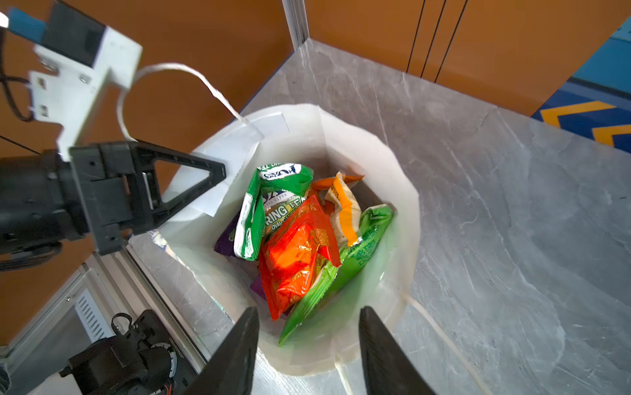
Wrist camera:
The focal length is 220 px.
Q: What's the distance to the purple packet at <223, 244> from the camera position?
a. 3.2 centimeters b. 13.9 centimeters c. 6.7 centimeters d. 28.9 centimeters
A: d. 28.9 centimeters
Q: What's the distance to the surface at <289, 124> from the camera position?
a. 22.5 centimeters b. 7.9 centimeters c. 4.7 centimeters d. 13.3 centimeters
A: a. 22.5 centimeters
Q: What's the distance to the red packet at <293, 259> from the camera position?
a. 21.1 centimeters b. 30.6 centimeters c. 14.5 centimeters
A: a. 21.1 centimeters
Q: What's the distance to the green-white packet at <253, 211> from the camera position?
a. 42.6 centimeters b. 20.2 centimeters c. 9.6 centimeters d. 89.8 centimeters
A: b. 20.2 centimeters
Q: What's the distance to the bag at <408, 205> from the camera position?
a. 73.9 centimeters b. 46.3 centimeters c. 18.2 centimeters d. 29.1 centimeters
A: c. 18.2 centimeters
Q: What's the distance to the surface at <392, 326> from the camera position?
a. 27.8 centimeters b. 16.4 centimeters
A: b. 16.4 centimeters
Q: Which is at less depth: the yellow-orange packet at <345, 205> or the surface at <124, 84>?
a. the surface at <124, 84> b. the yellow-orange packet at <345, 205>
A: a. the surface at <124, 84>
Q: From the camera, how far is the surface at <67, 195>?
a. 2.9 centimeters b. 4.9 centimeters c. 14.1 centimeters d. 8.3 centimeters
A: c. 14.1 centimeters
